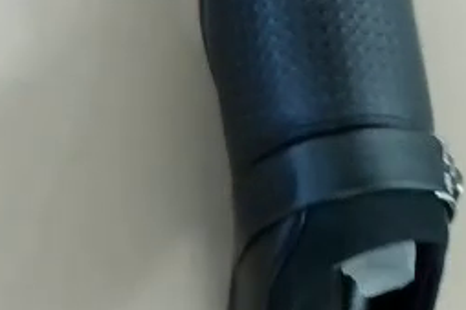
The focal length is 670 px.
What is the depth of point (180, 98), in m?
0.272
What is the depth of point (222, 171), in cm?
28.7
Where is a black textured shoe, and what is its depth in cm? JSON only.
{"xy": [345, 177], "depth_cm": 20.8}
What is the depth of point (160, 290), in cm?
29.6
